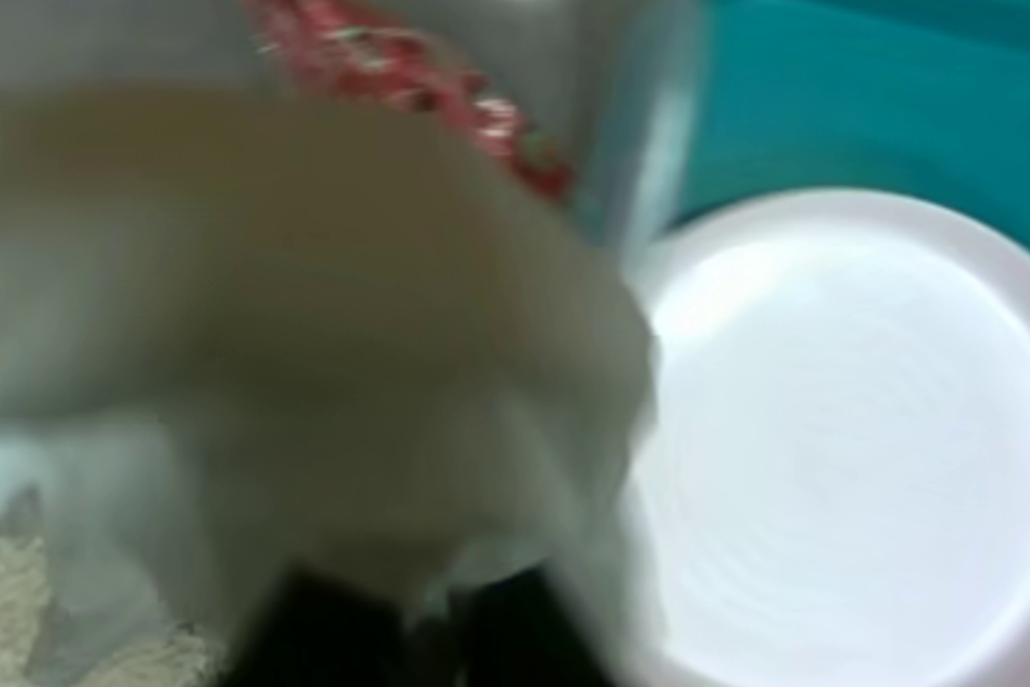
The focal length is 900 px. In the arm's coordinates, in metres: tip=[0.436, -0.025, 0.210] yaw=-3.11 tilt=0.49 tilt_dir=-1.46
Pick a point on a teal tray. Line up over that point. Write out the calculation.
Teal tray: at (951, 90)
Spot straight below the gripper: (451, 336)
Offset right in the picture ≈ 0.168 m
Offset up in the picture ≈ 0.085 m
Picture right, in the arm's axes = (cos(yaw), sin(yaw)) = (cos(-3.11), sin(-3.11)) = (-1.000, -0.032)
Picture up, in the arm's axes = (-sin(yaw), cos(yaw)) = (0.032, -1.000)
Move = offset right * picture right + offset up * picture up = 0.168 * (-1.000, -0.032) + 0.085 * (0.032, -1.000) = (-0.165, -0.090) m
Target = tip + move = (0.436, -0.025) + (-0.165, -0.090) = (0.271, -0.115) m
Length of the move = sqrt((-0.165)^2 + (-0.090)^2) = 0.188 m
Already lined up (within 0.02 m)? 0.188 >= 0.02, so no
